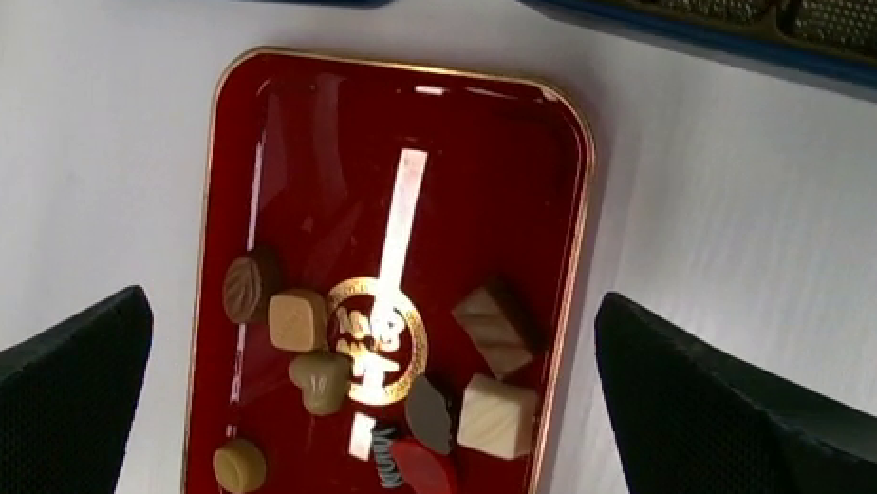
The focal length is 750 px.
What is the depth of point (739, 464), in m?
0.089
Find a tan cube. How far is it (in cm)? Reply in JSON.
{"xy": [498, 409], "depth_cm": 28.2}
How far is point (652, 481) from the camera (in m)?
0.117
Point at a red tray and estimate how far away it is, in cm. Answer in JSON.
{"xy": [316, 132], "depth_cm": 32.5}
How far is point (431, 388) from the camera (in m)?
0.298
